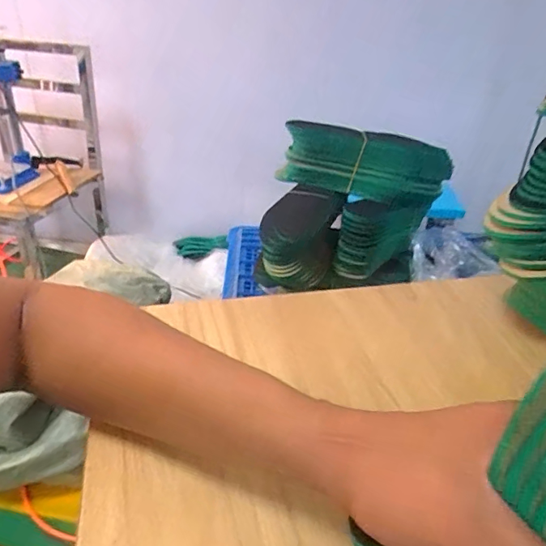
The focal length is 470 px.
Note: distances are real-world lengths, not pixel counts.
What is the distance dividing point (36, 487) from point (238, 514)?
93.8 cm

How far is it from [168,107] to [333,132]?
3.150 feet

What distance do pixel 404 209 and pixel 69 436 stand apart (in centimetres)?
78.4

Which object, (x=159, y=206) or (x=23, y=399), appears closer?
(x=23, y=399)

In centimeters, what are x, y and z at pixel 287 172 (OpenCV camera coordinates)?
(2.4, -17.2, 79.5)

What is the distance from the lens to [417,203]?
0.752m

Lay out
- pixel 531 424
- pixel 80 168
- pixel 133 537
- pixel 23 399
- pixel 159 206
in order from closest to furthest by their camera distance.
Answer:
pixel 531 424 → pixel 133 537 → pixel 23 399 → pixel 80 168 → pixel 159 206

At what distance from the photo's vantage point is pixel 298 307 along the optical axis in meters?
0.447

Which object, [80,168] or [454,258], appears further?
[80,168]

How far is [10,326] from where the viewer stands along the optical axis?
11.04 inches

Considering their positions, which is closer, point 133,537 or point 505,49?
point 133,537

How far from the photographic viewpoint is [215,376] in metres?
0.241

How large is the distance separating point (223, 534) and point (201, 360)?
0.318ft

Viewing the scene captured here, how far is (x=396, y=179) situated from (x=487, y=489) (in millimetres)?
641

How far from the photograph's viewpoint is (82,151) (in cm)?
151.4

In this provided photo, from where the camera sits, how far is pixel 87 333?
0.282 m

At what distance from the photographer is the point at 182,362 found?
25.2 centimetres

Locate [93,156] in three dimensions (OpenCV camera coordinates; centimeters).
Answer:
(-58.5, -37.9, 152.3)

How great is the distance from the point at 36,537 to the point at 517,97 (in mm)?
1332

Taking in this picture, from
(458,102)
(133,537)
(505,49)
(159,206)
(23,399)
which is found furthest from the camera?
(159,206)

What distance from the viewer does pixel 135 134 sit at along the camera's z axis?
5.611 feet

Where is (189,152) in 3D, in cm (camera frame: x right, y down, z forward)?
(-29.6, -42.5, 165.1)

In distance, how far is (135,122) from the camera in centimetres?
167.7
